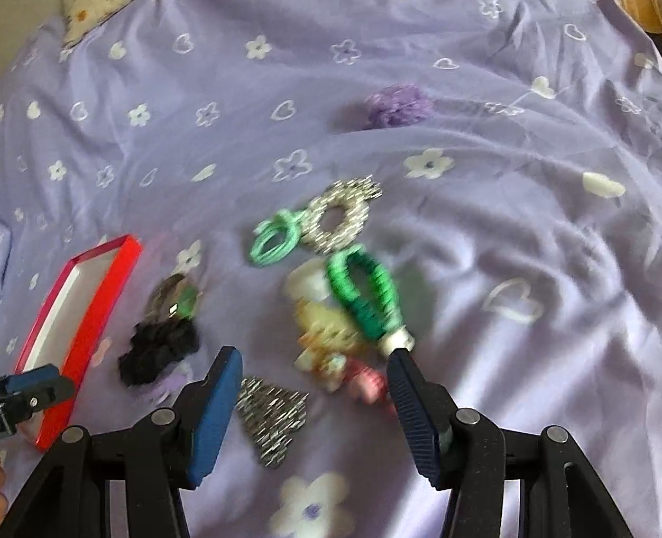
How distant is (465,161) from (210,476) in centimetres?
29.5

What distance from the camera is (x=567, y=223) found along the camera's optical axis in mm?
179

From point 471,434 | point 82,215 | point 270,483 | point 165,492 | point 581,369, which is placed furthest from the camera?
point 82,215

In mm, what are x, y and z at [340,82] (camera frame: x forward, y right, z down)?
(410, 17, -265)

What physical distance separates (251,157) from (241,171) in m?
0.029

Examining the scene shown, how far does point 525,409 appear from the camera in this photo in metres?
0.119

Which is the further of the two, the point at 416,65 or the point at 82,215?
the point at 82,215

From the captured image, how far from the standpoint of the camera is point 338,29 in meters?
0.390

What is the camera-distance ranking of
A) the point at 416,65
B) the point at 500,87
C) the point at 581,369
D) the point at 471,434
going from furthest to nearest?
the point at 416,65 → the point at 500,87 → the point at 581,369 → the point at 471,434

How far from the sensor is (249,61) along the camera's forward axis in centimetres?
44.1

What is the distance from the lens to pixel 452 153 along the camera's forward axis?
0.848 ft

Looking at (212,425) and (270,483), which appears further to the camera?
(270,483)

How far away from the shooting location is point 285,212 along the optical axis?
25.5 cm

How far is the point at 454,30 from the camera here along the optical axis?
362 mm

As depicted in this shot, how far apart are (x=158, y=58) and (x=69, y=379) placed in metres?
0.541

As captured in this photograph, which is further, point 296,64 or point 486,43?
point 296,64

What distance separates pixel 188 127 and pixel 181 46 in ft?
0.518

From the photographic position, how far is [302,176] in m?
0.316

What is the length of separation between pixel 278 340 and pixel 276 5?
1.604ft

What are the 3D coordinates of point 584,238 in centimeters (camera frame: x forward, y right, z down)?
(16.7, 16.9, -2.0)

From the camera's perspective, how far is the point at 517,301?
16.0cm

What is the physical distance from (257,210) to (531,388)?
0.886 feet

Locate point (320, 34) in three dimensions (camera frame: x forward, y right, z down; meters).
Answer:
(0.399, -0.010, -0.354)
